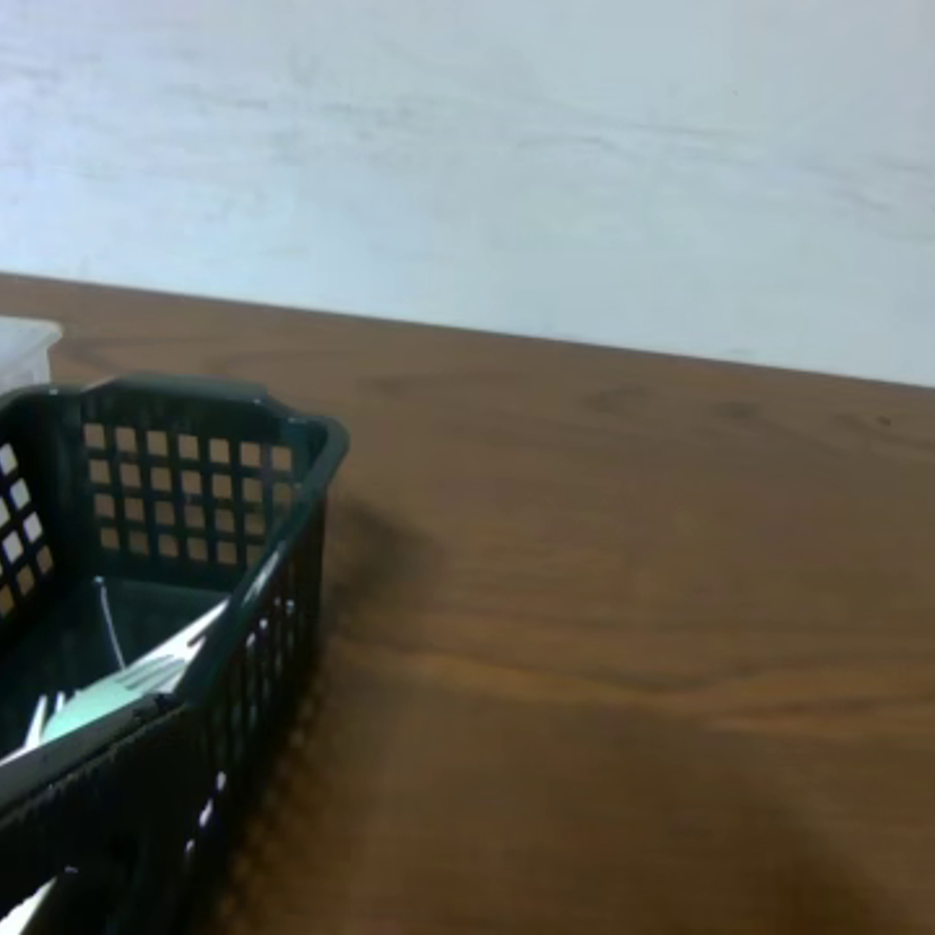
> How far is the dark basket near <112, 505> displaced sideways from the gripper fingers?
Left by 19.1 cm
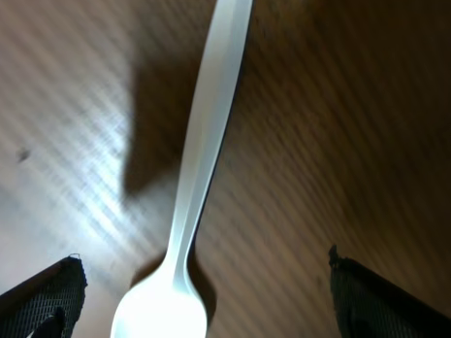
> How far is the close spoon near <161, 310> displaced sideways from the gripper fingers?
Left by 1.7 cm
